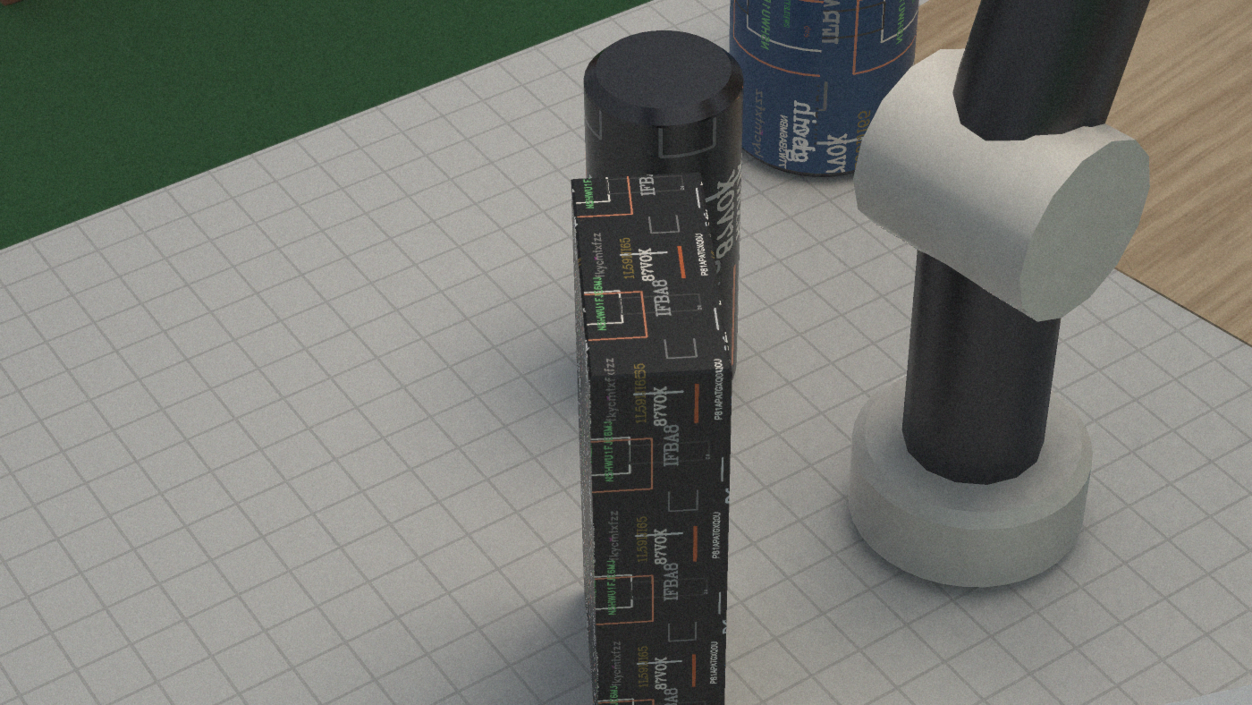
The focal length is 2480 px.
Along the viewing direction, how far away is the box at pixel (652, 439)?
66 cm

Pixel (669, 645) nearer to the lens than pixel (878, 437)?
Yep

Of pixel (1137, 198) and pixel (702, 371), which is a longer way from the camera?
Pixel (1137, 198)

What's the length of the vector from pixel (1137, 198) to pixel (1118, 511)?
14 cm

Work out how far pixel (168, 206) is from the camera's viewpoint.
99 cm

closest to cam between pixel (1118, 511) and pixel (572, 82)?
Pixel (1118, 511)

